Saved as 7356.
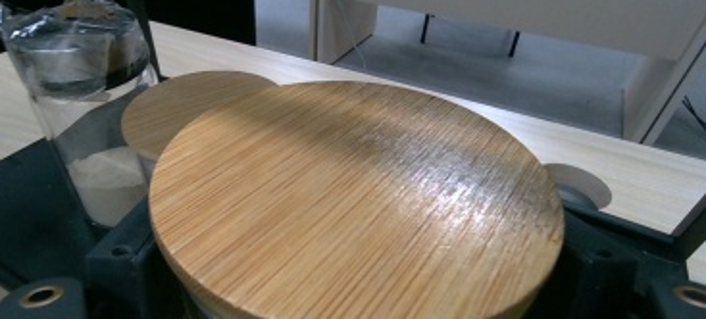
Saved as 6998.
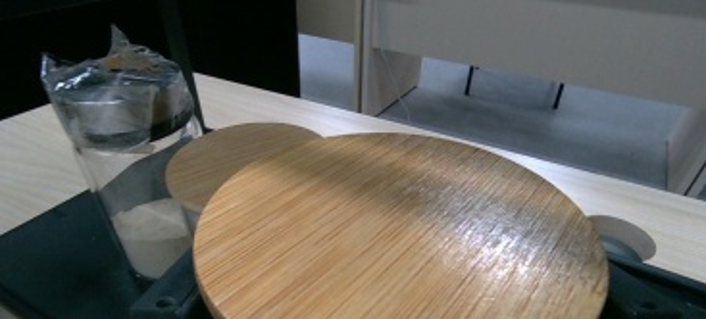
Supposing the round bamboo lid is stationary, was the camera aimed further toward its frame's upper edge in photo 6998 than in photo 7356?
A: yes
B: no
A
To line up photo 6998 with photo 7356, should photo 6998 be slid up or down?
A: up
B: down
A
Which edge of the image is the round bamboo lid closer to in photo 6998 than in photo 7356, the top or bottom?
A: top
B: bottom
B
